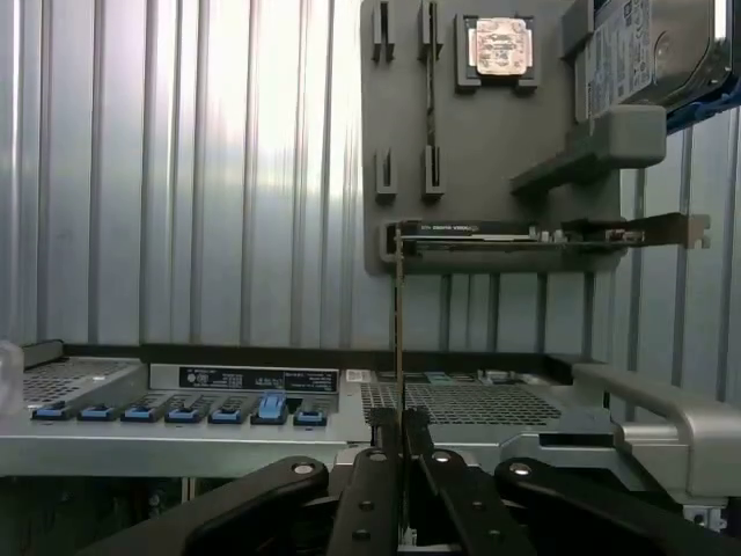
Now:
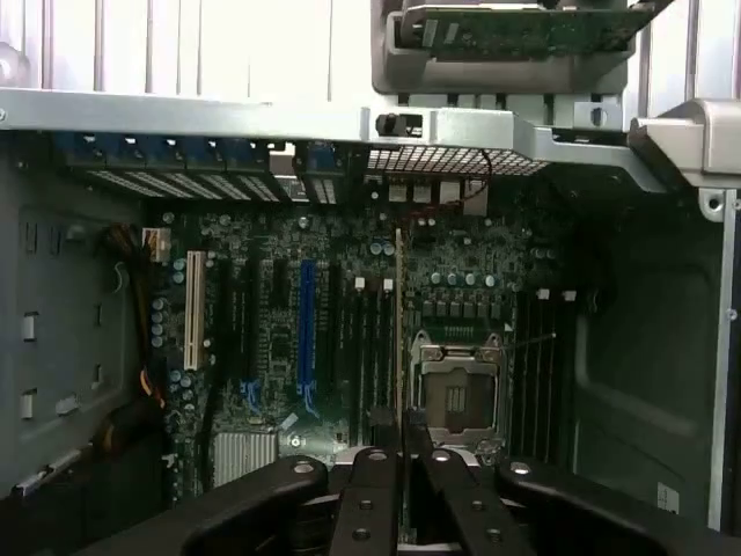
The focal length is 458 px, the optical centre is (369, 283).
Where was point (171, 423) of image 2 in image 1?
out of view
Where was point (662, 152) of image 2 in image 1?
[647, 470]
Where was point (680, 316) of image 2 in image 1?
out of view
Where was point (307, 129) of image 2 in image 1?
hidden
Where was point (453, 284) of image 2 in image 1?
hidden
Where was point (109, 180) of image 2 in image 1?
hidden
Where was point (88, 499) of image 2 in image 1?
out of view
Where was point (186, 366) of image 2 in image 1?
out of view
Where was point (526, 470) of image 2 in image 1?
on the gripper
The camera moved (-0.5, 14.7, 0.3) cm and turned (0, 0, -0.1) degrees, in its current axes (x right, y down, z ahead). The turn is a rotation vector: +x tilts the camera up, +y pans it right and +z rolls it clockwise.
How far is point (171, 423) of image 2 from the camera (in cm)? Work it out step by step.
In image 1: out of view, so can't triangulate
Depth ≈ 34.0 cm
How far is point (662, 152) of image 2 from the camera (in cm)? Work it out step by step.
In image 1: (647, 470)
Lens distortion: small
Without the rotation = (647, 470) rotated by (0, 0, 0.1) degrees = (647, 470)
Parallax in y = 470 − 152 = 318 px
Pixels from centre = 470 − 283 = 187 px
Depth = (focal length × move down − pixels from centre × move ahead) ÷ parallax = (458 × 14.7 − 187 × 0.3) ÷ 318 = (6732.6 − 56.1) ÷ 318 = 6676.5 ÷ 318 = 21.0 cm
